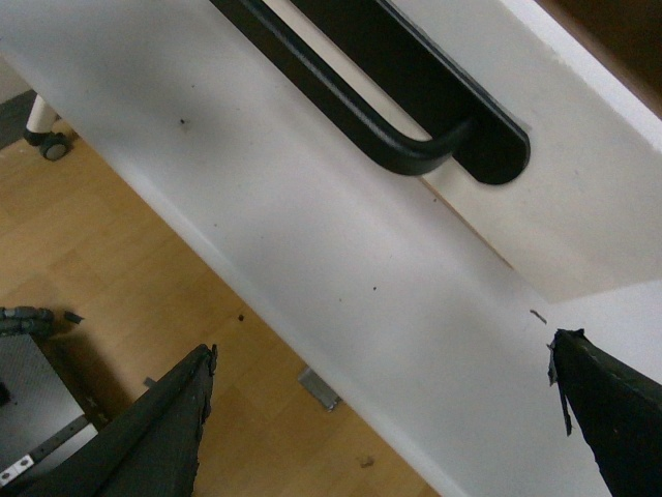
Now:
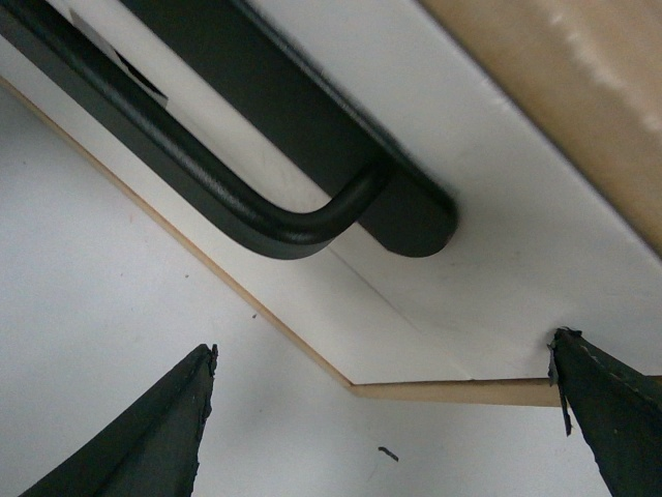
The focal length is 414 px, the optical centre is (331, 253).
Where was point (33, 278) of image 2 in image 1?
[293, 159]
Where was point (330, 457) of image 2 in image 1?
[494, 310]
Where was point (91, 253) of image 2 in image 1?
[327, 147]
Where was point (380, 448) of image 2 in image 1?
[533, 313]
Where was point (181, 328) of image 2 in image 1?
[386, 203]
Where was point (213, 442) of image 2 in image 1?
[409, 283]
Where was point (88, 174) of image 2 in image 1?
hidden
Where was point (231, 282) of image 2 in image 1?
hidden
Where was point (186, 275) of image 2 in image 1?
hidden
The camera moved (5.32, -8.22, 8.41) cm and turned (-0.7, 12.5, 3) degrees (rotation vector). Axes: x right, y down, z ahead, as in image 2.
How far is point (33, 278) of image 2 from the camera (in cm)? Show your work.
Same point in image 1: (293, 159)
Lens distortion: small
Corrected for the turn = (293, 159) rotated by (0.7, -12.5, -3) degrees = (193, 154)
Parallax in x = 193 - 33 = 160 px
Pixels from centre = 193 - 331 = -138 px
Depth = (focal length * move right - pixels from centre * move ahead) / parallax = (414 * 5.32 - (-138) * 8.41) / 160 = (2202.48 - (-1160.58)) / 160 = 3363.06 / 160 = 21.0 cm
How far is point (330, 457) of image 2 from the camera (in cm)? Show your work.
Same point in image 1: (494, 310)
Lens distortion: small
Corrected for the turn = (494, 310) rotated by (0.7, -12.5, -3) degrees = (399, 296)
Parallax in y = 296 - 457 = -161 px
Pixels from centre = 296 - 253 = 43 px
Depth = (focal length * move down - pixels from centre * move ahead) / parallax = (414 * (-8.22) - 43 * 8.41) / (-161) = (-3403.08 - 361.63) / (-161) = -3764.71 / (-161) = 23.4 cm
